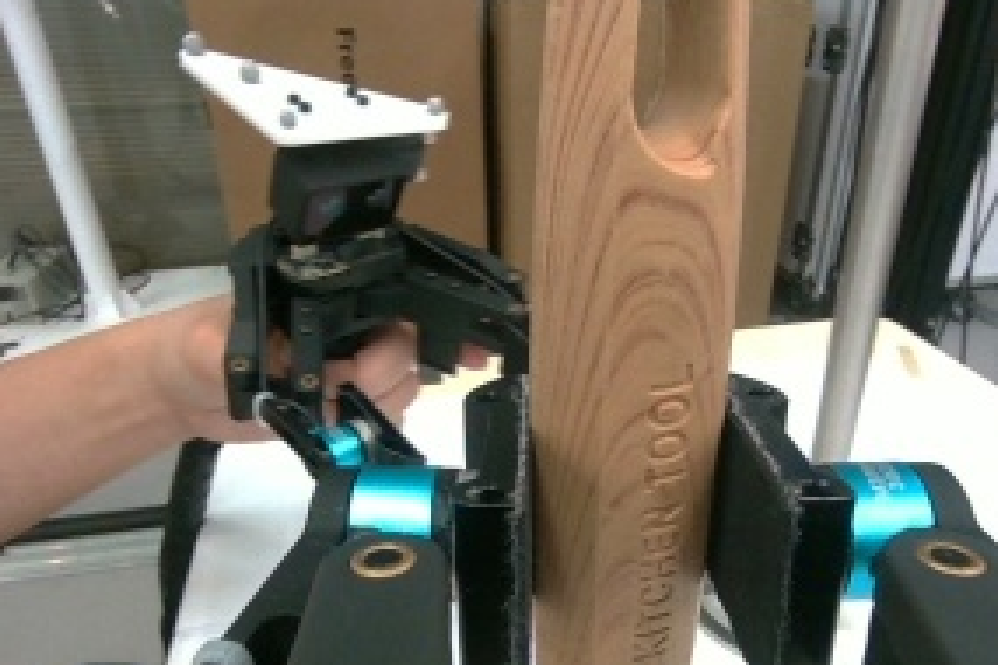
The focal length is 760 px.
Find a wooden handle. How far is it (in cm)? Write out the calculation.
Location: (635, 428)
Edge pixels: (533, 398), (722, 408)
Span in the image = √((722 - 533)² + (408 - 398)²) = 189 px
True span ≈ 2.2 cm
Depth = focal length × true span / span in the image = 760 × 2.2 / 189 = 8.8 cm
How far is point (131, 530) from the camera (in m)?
1.444
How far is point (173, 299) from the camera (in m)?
2.152
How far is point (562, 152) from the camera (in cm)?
7.8
